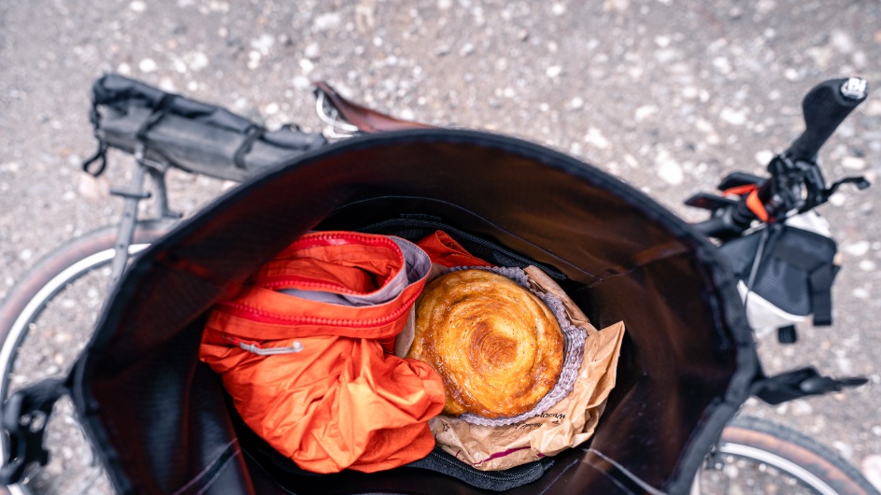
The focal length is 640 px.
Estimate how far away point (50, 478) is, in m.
0.597
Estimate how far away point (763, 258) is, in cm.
39.0
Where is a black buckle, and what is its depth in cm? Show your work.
Position in the image: (802, 385)
Endpoints: (753, 389), (865, 379)
Size in the image = sqrt((865 - 753)**2 + (389 - 379)**2) = 112 px
True size ~ 5.7 cm
Depth = focal length * true size / size in the image = 640 * 5.7 / 112 = 32.6 cm
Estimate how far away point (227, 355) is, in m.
0.357
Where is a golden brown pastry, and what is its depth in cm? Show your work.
Position in the image: (488, 344)
Endpoints: (429, 284), (543, 396)
Size in the image = sqrt((543 - 429)**2 + (396 - 284)**2) = 160 px
True size ~ 10.3 cm
Depth = focal length * true size / size in the image = 640 * 10.3 / 160 = 41.2 cm
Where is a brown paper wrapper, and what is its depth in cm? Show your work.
Position in the image: (551, 420)
Endpoints: (466, 462), (623, 332)
Size in the image = sqrt((623 - 466)**2 + (462 - 332)**2) = 204 px
True size ~ 12.7 cm
Depth = focal length * true size / size in the image = 640 * 12.7 / 204 = 39.8 cm
